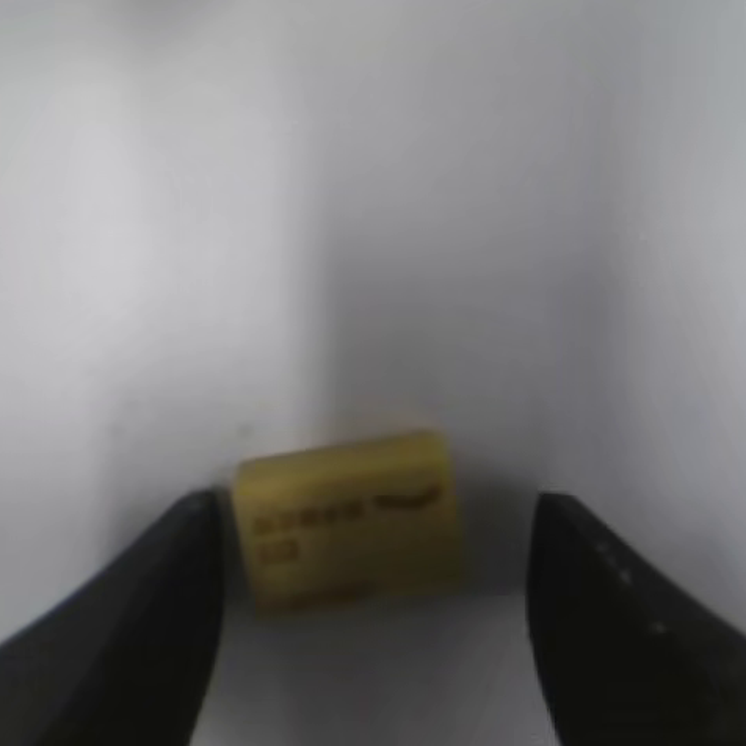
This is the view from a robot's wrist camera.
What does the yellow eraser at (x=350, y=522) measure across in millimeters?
approximately 23 millimetres
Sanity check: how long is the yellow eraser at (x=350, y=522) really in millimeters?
approximately 33 millimetres
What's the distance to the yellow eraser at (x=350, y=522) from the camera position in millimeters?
approximately 116 millimetres
